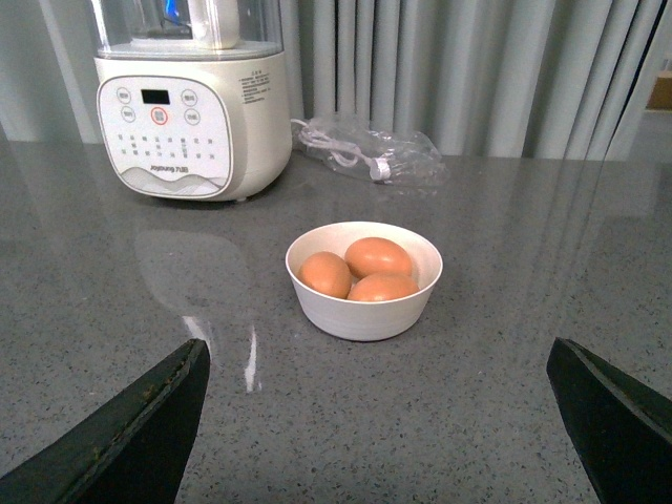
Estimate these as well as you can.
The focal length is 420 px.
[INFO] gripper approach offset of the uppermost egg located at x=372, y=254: 22.4 cm
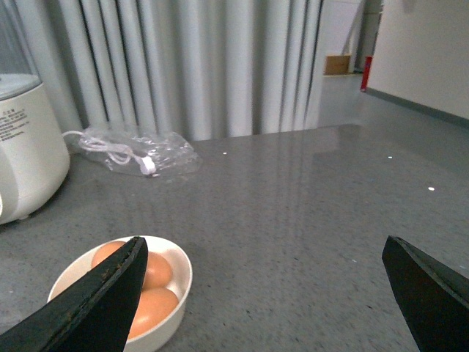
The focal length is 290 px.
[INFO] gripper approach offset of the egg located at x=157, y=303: 8.0 cm
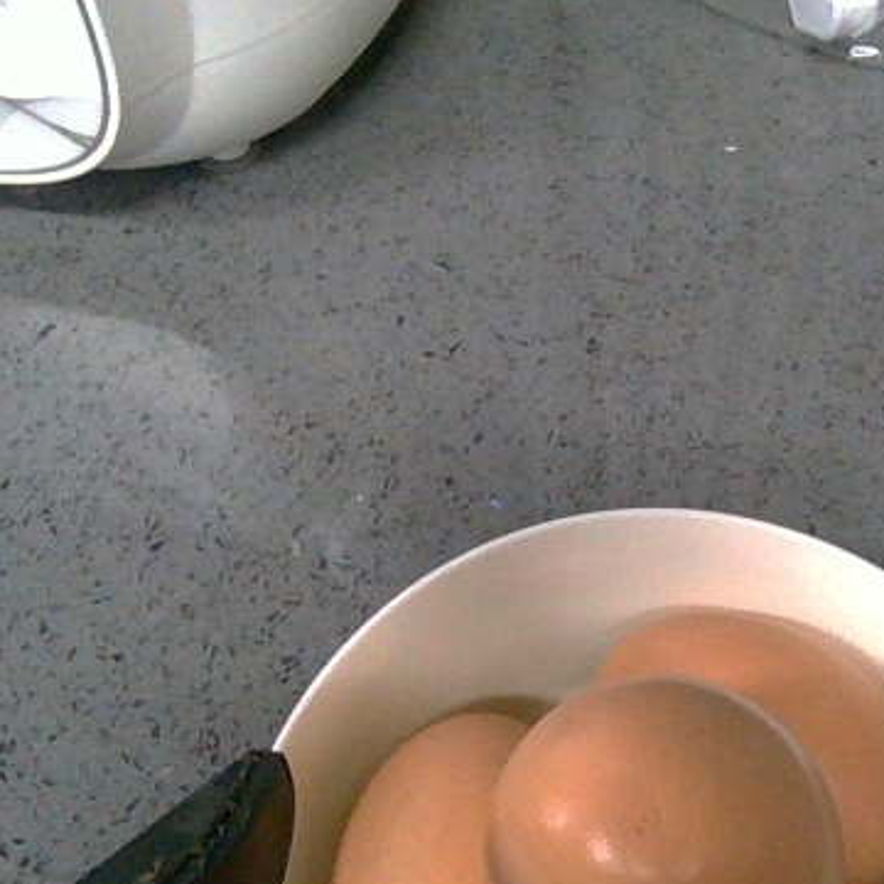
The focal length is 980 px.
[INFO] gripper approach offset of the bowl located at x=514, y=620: 5.9 cm
